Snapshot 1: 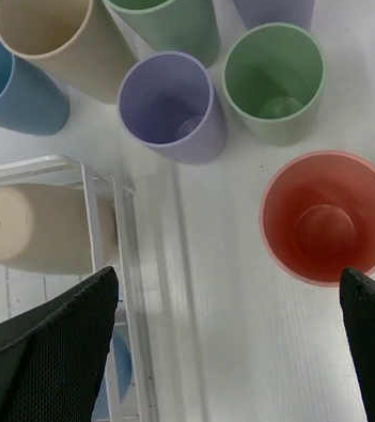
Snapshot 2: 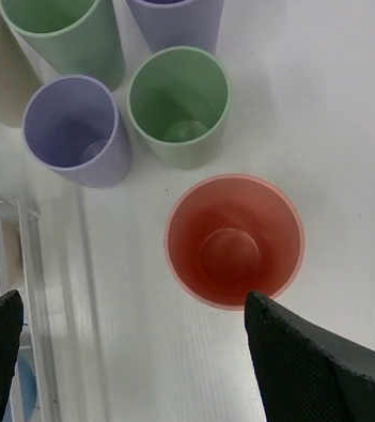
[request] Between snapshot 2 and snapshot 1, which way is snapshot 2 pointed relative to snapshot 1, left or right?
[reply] Right.
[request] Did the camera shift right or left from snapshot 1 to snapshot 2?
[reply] Right.
